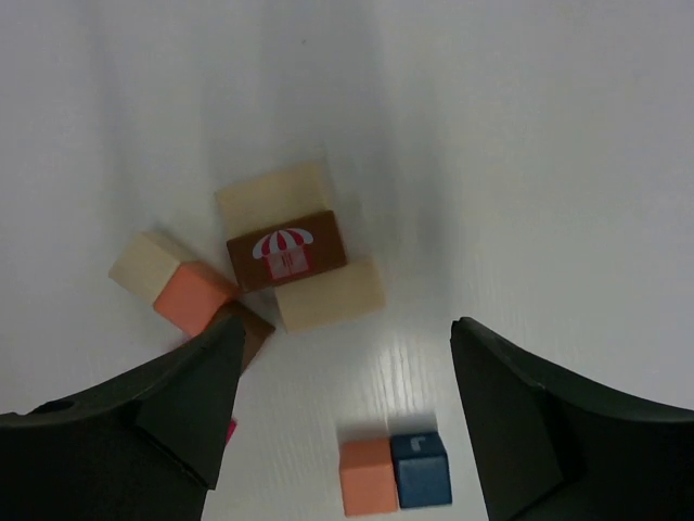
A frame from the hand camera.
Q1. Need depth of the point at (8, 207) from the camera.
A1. About 257 millimeters

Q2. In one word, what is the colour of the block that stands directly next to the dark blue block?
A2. Orange

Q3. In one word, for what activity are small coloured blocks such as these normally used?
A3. Building

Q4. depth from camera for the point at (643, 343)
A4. About 256 millimeters

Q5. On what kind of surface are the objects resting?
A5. A plain, whitish surface

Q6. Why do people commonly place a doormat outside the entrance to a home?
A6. A doormat allows people to wipe dirt and moisture from their shoes before they enter.

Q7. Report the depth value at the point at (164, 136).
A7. About 253 millimeters

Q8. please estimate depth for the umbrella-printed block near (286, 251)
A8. About 228 millimeters

